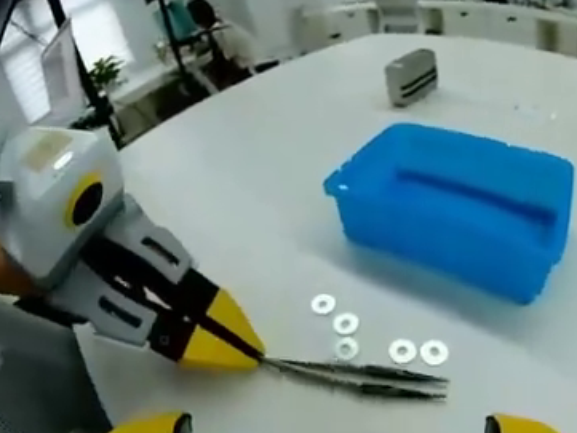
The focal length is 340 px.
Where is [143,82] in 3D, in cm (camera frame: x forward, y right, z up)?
(192.2, -94.9, 87.2)

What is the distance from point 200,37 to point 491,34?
77.47 inches

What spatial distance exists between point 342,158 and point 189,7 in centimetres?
165.0

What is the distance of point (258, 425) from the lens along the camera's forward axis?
6.61 inches

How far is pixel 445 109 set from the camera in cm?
42.6

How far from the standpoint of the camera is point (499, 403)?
0.442ft

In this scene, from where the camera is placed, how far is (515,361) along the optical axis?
0.489ft

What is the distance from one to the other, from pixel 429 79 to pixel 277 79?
0.40 metres

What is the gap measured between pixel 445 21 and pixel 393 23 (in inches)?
19.01

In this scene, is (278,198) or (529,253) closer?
(529,253)

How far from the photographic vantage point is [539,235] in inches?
8.32

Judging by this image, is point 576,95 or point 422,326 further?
point 576,95

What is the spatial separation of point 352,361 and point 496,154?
20.1 cm

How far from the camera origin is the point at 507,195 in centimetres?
24.5

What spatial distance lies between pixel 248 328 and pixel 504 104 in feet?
1.51

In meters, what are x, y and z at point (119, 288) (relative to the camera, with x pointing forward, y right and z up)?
(0.170, -0.096, -0.037)

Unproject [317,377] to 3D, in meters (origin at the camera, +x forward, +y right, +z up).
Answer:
(0.183, 0.015, -0.095)

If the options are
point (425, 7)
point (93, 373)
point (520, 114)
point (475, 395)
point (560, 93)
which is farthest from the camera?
point (425, 7)

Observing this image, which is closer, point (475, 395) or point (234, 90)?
point (475, 395)

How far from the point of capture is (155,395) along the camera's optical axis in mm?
200

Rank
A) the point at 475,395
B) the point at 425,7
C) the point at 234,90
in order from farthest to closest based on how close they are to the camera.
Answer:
the point at 425,7
the point at 234,90
the point at 475,395

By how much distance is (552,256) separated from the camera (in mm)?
139

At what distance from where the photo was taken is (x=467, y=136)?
9.91 inches
